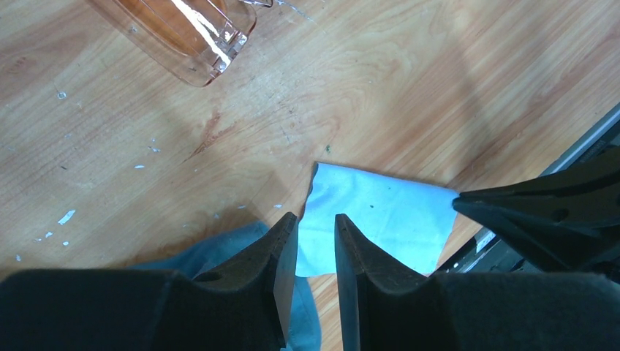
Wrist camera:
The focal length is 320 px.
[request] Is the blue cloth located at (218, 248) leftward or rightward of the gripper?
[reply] In the photo, the blue cloth located at (218, 248) is found to the left of the gripper.
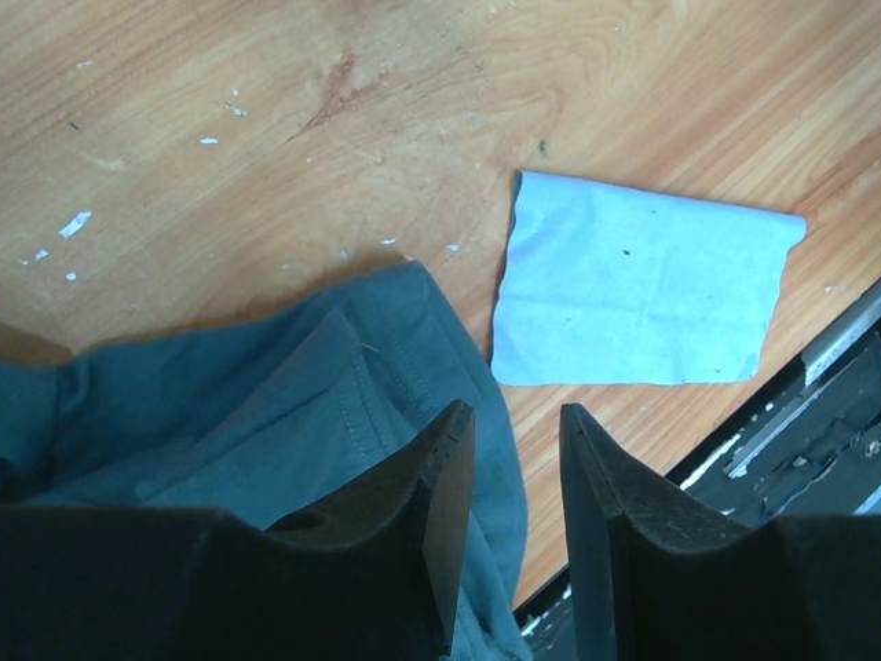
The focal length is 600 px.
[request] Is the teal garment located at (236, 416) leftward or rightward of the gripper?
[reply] In the photo, the teal garment located at (236, 416) is found to the left of the gripper.
